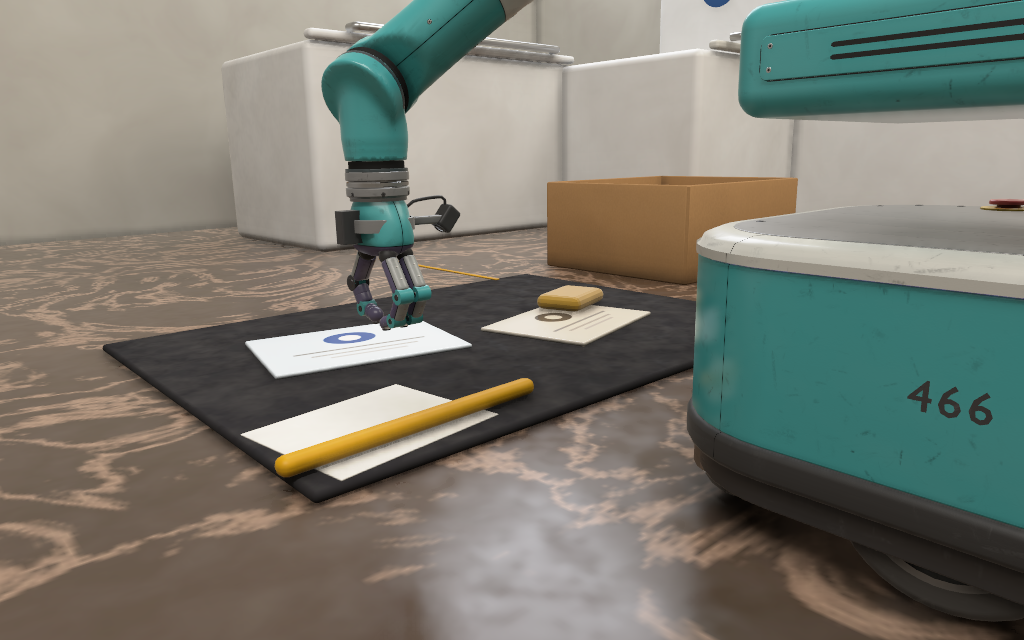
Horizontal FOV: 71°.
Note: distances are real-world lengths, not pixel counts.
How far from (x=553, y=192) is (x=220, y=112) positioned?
6.332 ft

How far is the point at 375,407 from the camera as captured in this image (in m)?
0.85

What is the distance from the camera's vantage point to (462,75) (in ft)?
8.48

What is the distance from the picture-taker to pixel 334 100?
65.3 centimetres

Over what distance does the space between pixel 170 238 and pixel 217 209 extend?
0.40m

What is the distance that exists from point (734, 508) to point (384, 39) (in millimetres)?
513

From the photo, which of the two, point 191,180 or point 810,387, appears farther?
point 191,180

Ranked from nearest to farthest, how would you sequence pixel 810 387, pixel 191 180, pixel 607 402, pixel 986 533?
pixel 986 533, pixel 810 387, pixel 607 402, pixel 191 180

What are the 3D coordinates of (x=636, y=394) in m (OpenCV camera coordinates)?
(0.162, 0.097, 0.930)

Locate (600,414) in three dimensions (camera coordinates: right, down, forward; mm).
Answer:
(106, 114, 861)

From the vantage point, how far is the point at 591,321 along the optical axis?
1247mm

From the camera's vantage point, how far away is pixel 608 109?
2.77 m

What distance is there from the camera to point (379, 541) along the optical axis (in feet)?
1.92

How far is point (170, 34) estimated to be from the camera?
296.4 cm

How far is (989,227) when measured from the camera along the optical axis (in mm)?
561

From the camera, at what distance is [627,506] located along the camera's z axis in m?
0.64

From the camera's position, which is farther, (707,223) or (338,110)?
(707,223)

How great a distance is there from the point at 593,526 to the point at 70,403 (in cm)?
72.4

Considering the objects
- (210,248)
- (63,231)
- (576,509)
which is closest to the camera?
(576,509)

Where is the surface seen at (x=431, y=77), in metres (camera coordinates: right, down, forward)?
(-0.072, -0.217, 0.640)

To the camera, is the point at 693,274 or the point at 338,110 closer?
the point at 338,110

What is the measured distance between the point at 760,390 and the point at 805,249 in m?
0.11

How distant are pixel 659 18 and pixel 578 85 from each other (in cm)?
110.7
